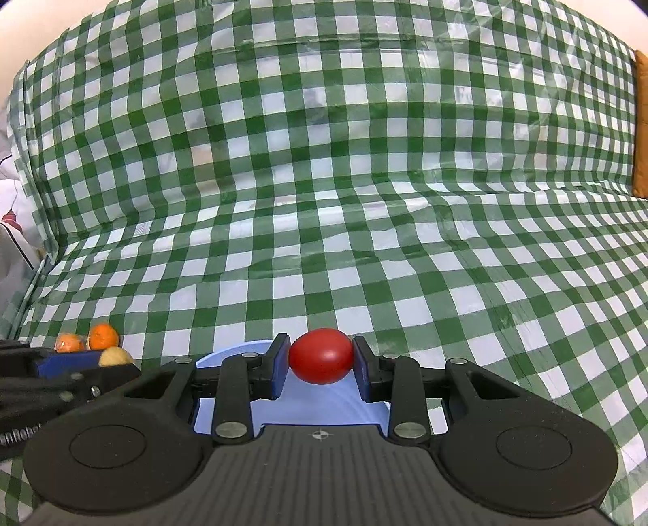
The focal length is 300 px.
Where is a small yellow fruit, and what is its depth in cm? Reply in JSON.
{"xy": [113, 355], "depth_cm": 14.5}
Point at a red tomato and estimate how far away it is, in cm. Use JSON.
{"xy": [320, 357], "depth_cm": 12.8}
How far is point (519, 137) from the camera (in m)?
0.431
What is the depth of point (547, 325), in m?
0.258
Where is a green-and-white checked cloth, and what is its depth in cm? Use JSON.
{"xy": [412, 176], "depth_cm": 47.6}
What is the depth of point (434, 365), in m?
0.255
